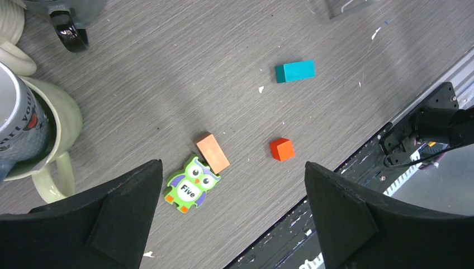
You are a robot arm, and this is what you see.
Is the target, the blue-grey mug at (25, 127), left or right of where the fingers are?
left
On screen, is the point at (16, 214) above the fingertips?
no
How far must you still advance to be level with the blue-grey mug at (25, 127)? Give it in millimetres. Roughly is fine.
about 30 millimeters
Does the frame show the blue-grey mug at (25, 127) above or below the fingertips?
above
